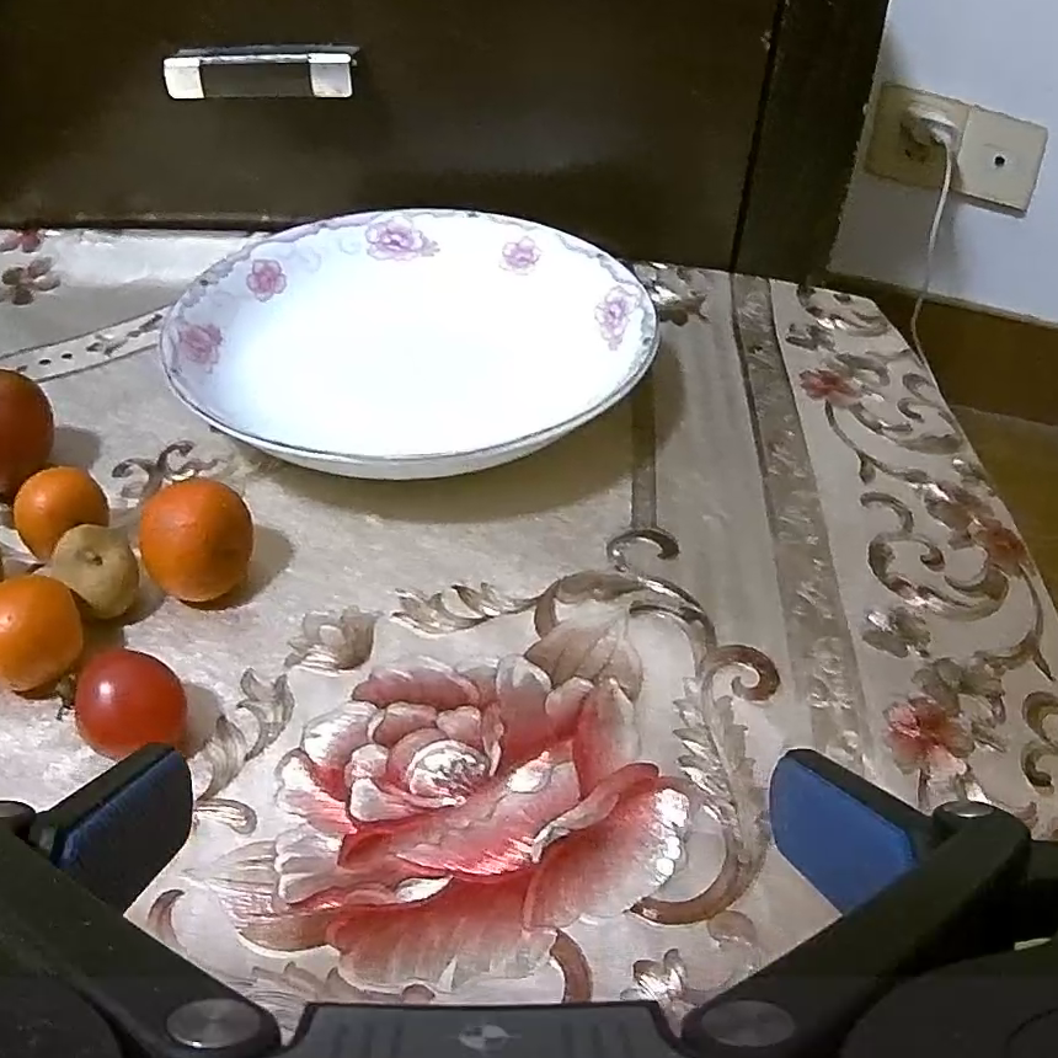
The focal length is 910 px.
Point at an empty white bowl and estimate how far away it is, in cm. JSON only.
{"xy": [410, 342], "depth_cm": 35.2}
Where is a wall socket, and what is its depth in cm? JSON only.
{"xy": [957, 149], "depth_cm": 68.8}
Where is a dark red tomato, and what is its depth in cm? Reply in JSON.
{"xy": [0, 428], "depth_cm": 27.0}
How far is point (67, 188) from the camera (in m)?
0.42
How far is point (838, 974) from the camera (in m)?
0.06
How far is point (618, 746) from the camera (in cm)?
22.4
